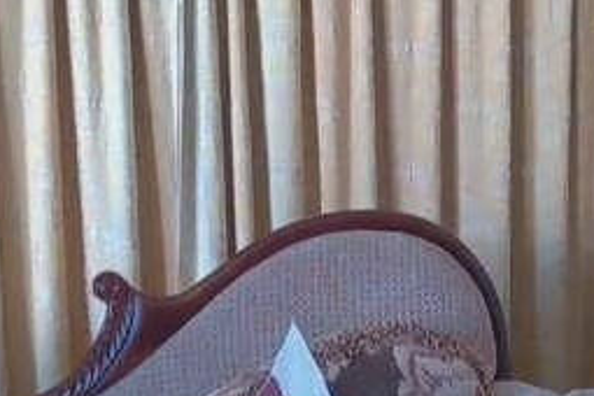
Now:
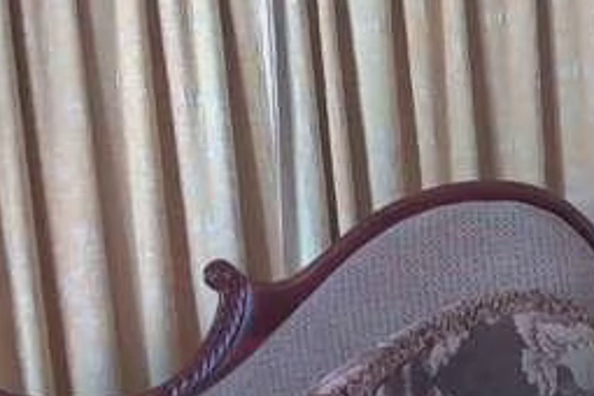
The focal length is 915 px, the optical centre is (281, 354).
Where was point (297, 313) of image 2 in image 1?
[184, 329]
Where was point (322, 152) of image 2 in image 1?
[224, 167]
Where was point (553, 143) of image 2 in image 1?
[449, 176]
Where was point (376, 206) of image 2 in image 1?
[274, 225]
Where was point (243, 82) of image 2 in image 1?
[148, 91]
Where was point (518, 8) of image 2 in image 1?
[424, 40]
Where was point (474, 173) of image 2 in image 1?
[371, 200]
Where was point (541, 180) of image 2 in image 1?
[435, 212]
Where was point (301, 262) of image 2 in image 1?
[195, 276]
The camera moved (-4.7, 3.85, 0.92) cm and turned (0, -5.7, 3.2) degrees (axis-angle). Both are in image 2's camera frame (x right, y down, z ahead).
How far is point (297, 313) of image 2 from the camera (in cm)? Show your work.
Match in image 1: (184, 329)
Lens distortion: small
With the camera's turn undone = (184, 329) rotated by (0, 5.7, -3.2) degrees = (274, 332)
Parallax in x = 274 − 297 = -23 px
Pixels from centre = 274 − 281 = -7 px
Depth = (focal length × move right − pixels from centre × move ahead) / parallax = (915 × (-4.7) − (-7) × 0.92) / (-23) = (-4300.5 − (-6.44)) / (-23) = -4294.06 / (-23) = 186.7 cm
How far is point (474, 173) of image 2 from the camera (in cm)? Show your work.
Match in image 1: (371, 200)
Lens distortion: small
With the camera's turn undone = (371, 200) rotated by (0, 5.7, -3.2) degrees = (455, 190)
Parallax in x = 455 − 474 = -19 px
Pixels from centre = 455 − 281 = 174 px
Depth = (focal length × move right − pixels from centre × move ahead) / parallax = (915 × (-4.7) − 174 × 0.92) / (-19) = (-4300.5 − 160.08) / (-19) = -4460.58 / (-19) = 234.8 cm
